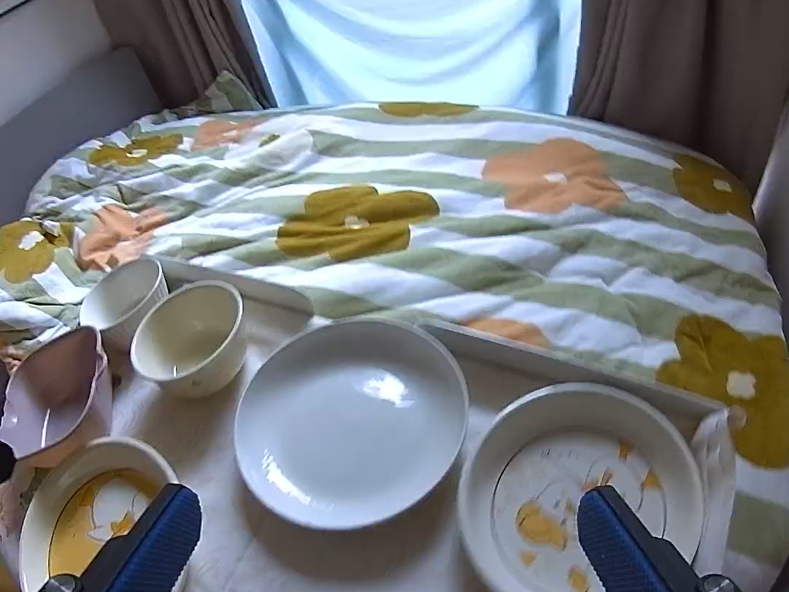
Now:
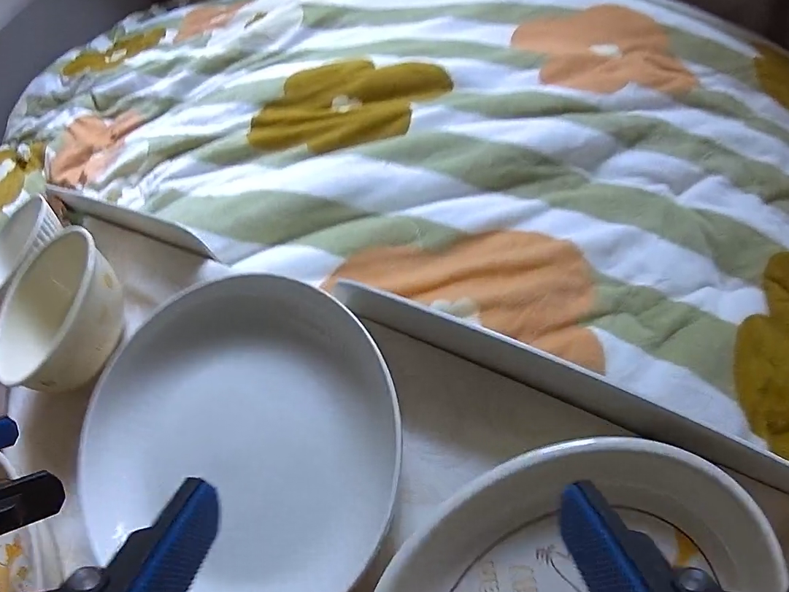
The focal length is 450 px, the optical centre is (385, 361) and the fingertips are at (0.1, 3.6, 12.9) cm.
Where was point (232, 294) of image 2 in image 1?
[346, 333]
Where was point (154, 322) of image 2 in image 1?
[291, 347]
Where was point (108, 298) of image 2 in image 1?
[243, 334]
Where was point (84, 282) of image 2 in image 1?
[238, 318]
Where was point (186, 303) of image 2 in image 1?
[315, 337]
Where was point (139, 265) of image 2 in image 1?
[255, 317]
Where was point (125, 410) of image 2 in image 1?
[267, 403]
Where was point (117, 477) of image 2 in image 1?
[261, 444]
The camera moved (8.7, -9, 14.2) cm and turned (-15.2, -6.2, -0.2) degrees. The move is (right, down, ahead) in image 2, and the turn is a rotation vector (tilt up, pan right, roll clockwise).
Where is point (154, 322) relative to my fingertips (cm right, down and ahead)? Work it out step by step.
In image 1: (291, 347)
Lens distortion: too large to triangulate
Estimated depth: about 21.9 cm
Right of the camera: about -12.5 cm
Down from the camera: about -2.1 cm
Offset = (right, down, depth) - fingertips = (-12.5, -2.1, 21.9) - (0.1, 3.6, 12.9) = (-12.6, -5.7, 9.0) cm
Would the fingertips close on that exact spot? no
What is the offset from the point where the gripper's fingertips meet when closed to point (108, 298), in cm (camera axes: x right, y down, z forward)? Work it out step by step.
In image 1: (243, 334)
Lens distortion: too large to triangulate
Estimated depth: about 23.1 cm
Right of the camera: about -16.7 cm
Down from the camera: about -3.8 cm
Offset = (right, down, depth) - fingertips = (-16.7, -3.8, 23.1) - (0.1, 3.6, 12.9) = (-16.8, -7.4, 10.2) cm
Would the fingertips close on that exact spot? no
